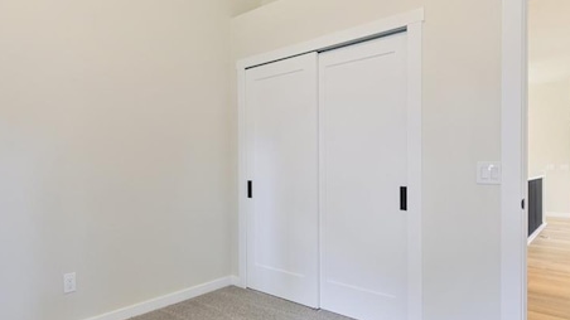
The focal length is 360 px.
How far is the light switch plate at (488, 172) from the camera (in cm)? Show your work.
Endpoints: (476, 172), (501, 172)
Real size ~ 13.9 cm
Apparent size = 501 - 476 = 25 px
Depth = focal length * real size / apparent size = 360 * 13.9 / 25 = 200.2 cm
